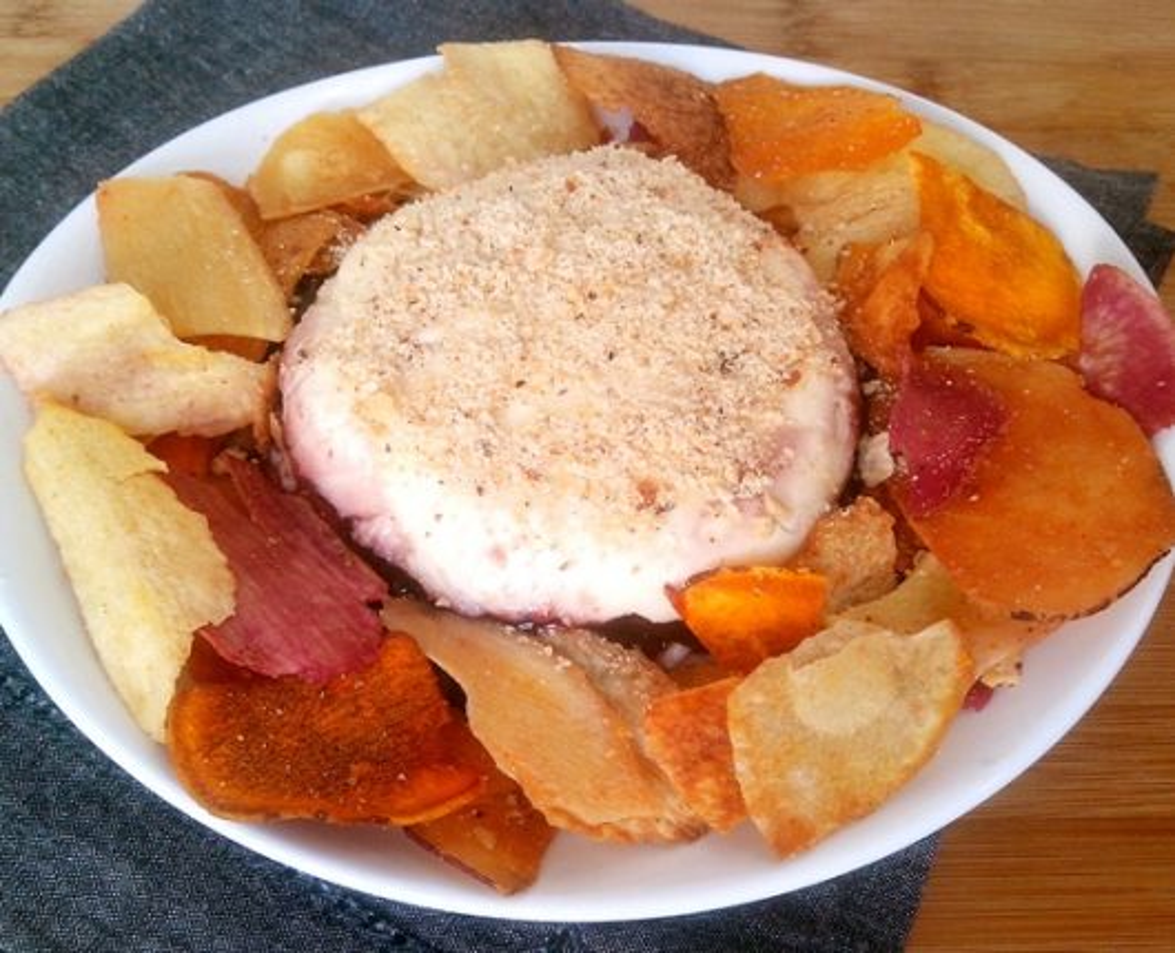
The real width of the pale root vegetable chip at [127, 555] is roughly 1.0 inches.
The range from the camera to the orange chip at [322, 743] is 15.8 inches.
The longest side of the orange chip at [322, 743] is approximately 2.0 inches.
The segment joining the orange chip at [322, 743] and the pale root vegetable chip at [127, 555] has a length of 1.8 inches.
